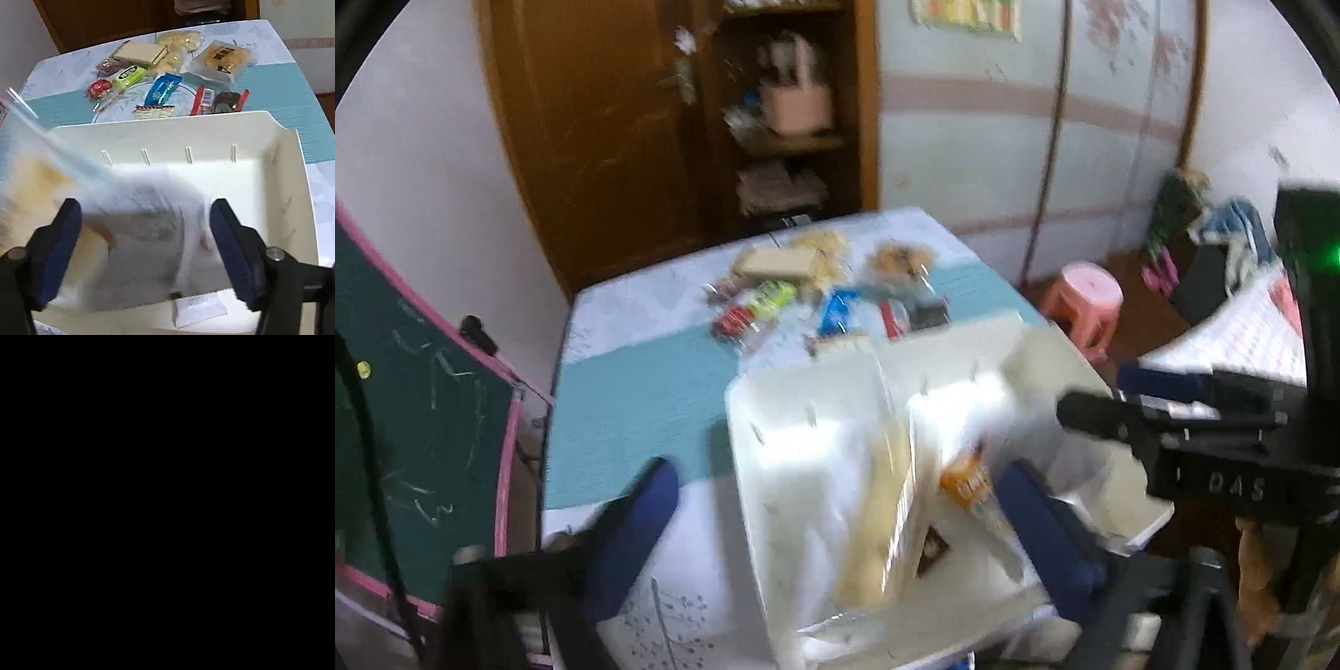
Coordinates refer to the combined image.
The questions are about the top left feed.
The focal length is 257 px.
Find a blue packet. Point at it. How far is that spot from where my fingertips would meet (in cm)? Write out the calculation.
Where the fingertips would meet: pixel (146, 206), depth: about 12.9 cm
Blue packet: pixel (164, 91), depth: about 43.2 cm
Ahead = object depth - fingertip depth = 43.2 - 12.9 = 30.3 cm
Right of the fingertips: about 3.1 cm
Down from the fingertips: about -11.3 cm
Straight-line distance = sqrt(ahead^2 + right^2 + down^2) = sqrt(30.3^2 + 3.1^2 + (-11.3)^2) = 32.5 cm
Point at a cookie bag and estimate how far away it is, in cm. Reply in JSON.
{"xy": [222, 59], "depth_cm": 41.0}
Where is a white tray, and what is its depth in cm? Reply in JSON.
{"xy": [291, 166], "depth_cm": 24.0}
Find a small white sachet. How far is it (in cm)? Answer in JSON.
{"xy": [199, 306], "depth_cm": 22.4}
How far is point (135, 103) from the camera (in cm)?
46.4
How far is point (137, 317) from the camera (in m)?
0.234
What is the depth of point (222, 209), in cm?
10.1
